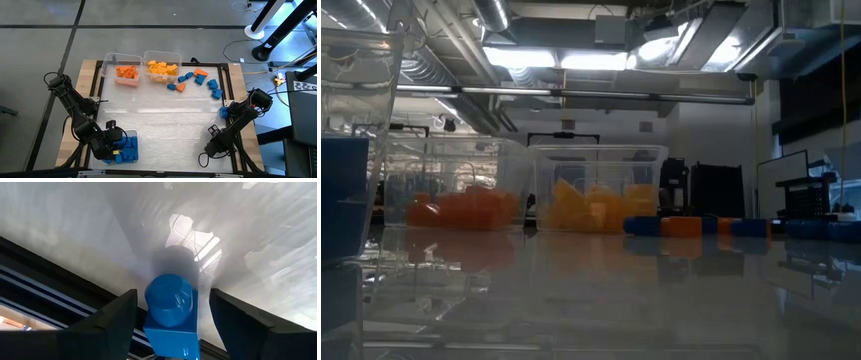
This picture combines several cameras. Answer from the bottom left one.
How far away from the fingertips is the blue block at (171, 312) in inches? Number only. 1.1
